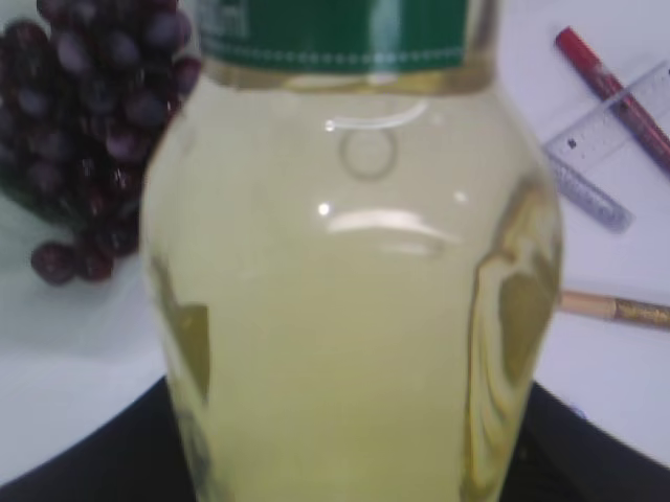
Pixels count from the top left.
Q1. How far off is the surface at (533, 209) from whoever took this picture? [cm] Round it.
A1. 33 centimetres

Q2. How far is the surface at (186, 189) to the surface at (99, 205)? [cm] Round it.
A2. 6 centimetres

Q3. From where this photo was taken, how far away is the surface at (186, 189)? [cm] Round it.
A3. 31 centimetres

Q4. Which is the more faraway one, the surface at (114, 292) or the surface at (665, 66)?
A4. The surface at (665, 66)

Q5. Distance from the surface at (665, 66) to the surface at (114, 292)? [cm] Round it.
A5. 39 centimetres

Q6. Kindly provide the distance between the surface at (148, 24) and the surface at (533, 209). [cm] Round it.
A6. 25 centimetres

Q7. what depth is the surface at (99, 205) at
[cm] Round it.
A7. 26 centimetres

